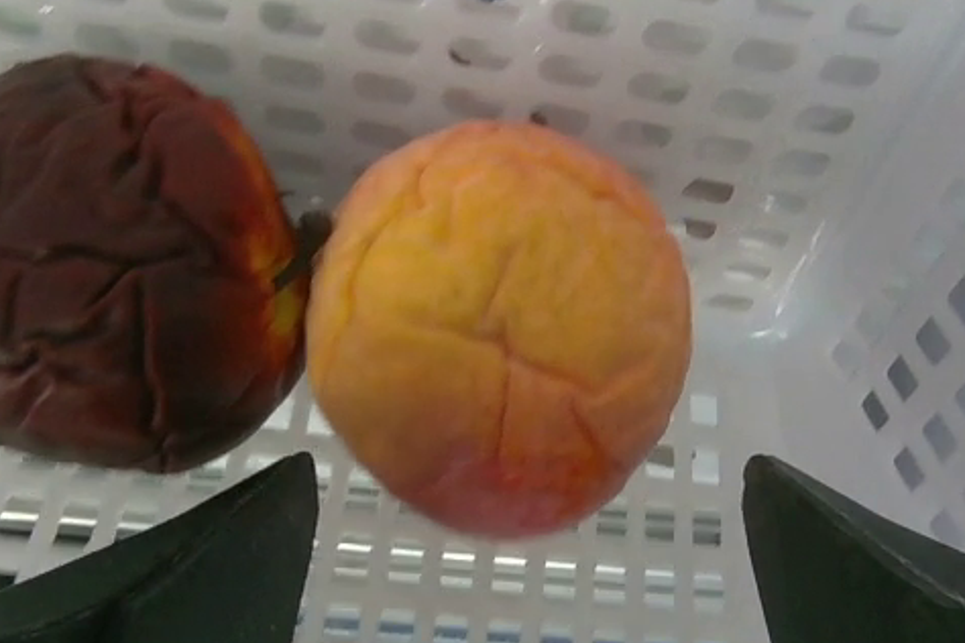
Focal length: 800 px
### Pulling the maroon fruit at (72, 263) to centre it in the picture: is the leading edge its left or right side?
right

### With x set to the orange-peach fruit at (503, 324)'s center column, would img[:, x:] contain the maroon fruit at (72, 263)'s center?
no

